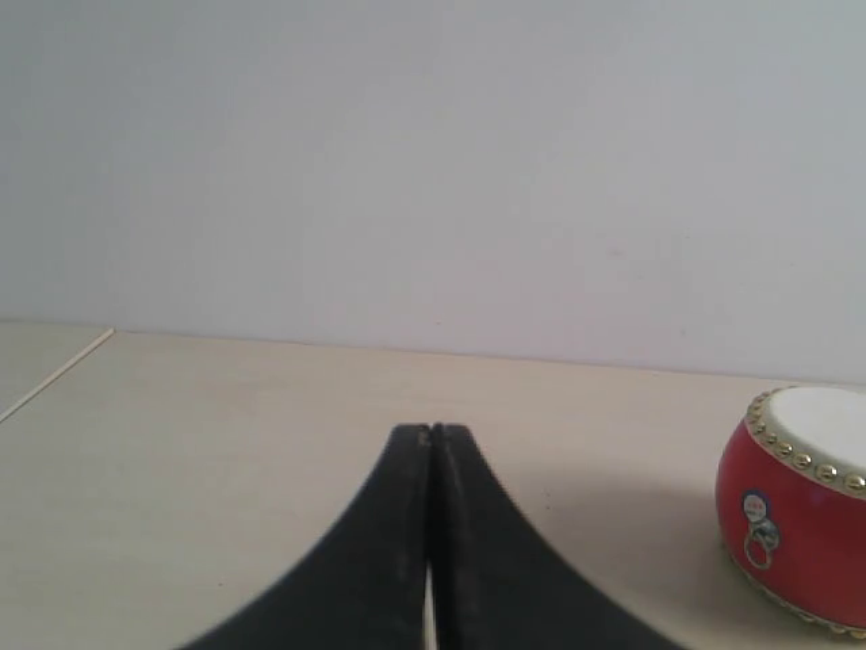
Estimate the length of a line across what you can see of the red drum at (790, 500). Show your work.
Physical size ≈ 12.1 cm
Endpoints: (790, 387), (790, 610)
Apparent size = 610 - 387 = 223 px
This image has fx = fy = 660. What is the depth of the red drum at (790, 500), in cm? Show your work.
Distance from the camera = focal length × physical size / apparent size = 660 × 12.1 / 223 = 35.8 cm
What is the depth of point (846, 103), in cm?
51.4
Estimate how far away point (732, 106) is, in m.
0.523
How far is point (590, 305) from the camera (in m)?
0.610
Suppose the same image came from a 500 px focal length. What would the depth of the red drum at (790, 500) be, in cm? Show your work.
Distance from the camera = focal length × physical size / apparent size = 500 × 12.1 / 223 = 27.1 cm
